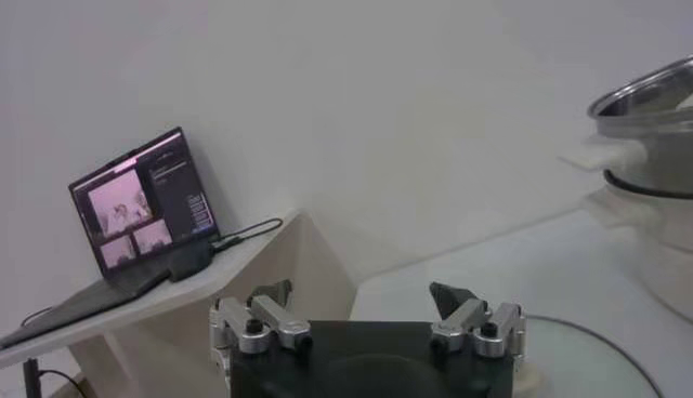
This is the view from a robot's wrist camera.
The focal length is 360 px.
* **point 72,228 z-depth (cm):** 94.3
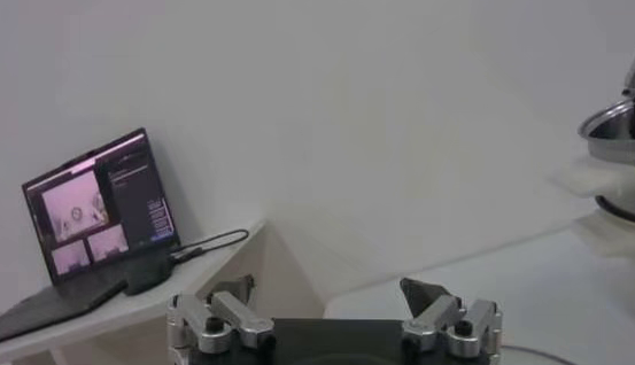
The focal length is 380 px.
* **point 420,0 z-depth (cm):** 64.0
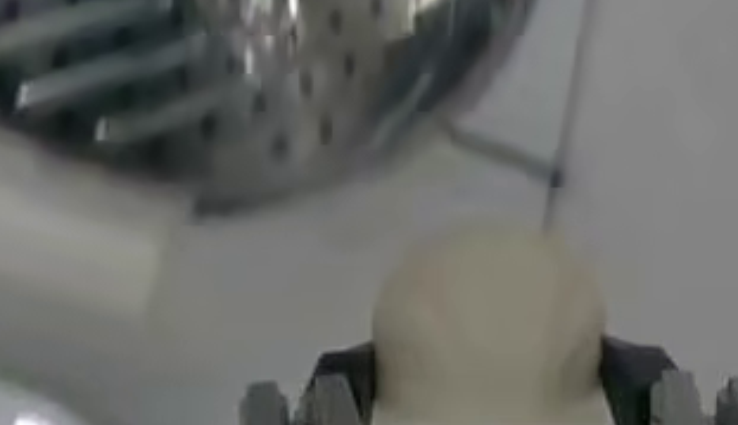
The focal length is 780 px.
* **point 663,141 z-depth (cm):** 56.4
